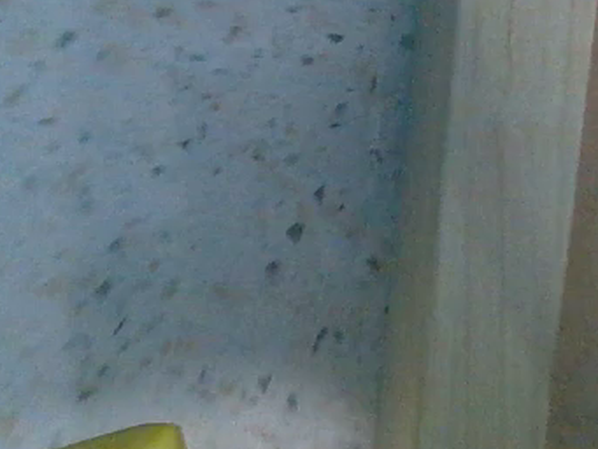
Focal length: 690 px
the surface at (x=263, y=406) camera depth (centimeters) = 11.2
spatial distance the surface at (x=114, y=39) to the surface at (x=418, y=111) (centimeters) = 4.6
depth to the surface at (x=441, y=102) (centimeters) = 9.8
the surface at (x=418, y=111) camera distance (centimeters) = 10.4
